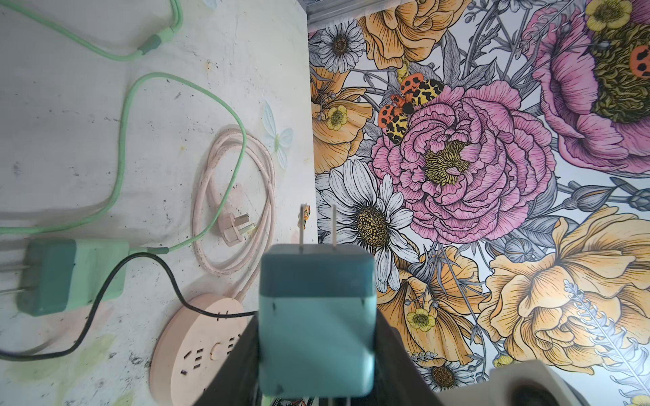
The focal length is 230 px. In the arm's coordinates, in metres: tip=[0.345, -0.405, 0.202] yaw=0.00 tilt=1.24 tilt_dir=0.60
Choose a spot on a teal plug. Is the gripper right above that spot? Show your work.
Teal plug: at (66, 272)
Where the gripper would land: (94, 285)
Offset right in the image ≈ -0.014 m
Offset up in the image ≈ 0.011 m
Image right, in the arm's axes = (cos(yaw), sin(yaw)) = (cos(0.00), sin(0.00)) = (1.000, 0.000)
Image up, in the arm's axes = (-sin(yaw), cos(yaw)) = (0.000, 1.000)
Move = offset right · image right + offset up · image up = -0.014 · (1.000, 0.000) + 0.011 · (0.000, 1.000) = (-0.014, 0.011) m
Target = tip + move = (0.345, -0.405) + (-0.014, 0.011) = (0.331, -0.394) m
Distance to move = √((-0.014)² + 0.011²) = 0.018 m
Lined up (within 0.02 m)? 0.018 < 0.02, so yes
